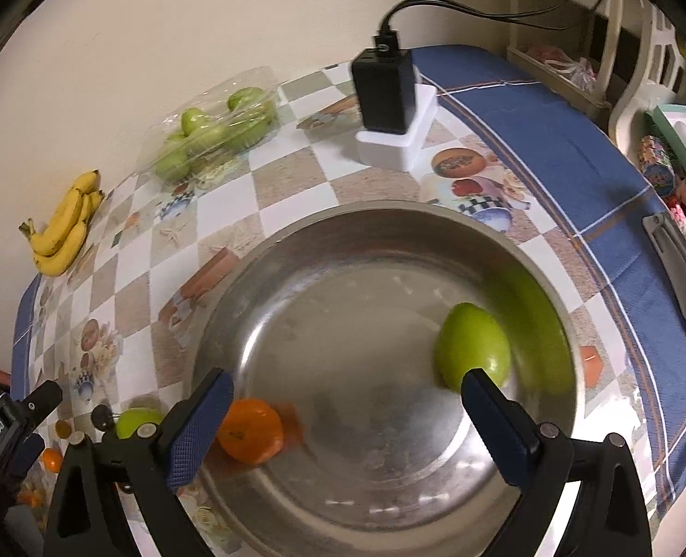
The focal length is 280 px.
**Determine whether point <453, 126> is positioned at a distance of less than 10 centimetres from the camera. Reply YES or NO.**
NO

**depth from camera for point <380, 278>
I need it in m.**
0.187

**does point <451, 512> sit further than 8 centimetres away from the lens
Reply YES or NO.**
YES

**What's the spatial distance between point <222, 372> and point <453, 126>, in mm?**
287

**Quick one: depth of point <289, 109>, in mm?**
310

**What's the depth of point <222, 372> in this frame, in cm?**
9.7

